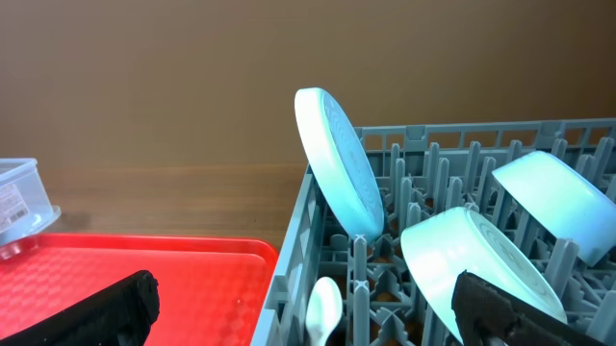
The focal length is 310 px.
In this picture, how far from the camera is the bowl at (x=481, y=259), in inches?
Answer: 7.4 inches
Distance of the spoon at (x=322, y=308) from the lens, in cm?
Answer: 25.8 centimeters
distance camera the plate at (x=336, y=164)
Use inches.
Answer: 10.5 inches
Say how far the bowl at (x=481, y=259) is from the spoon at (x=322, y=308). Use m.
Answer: 0.131 meters
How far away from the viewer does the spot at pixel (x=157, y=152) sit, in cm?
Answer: 67.0 centimeters
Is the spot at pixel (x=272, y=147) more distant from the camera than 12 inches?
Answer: Yes
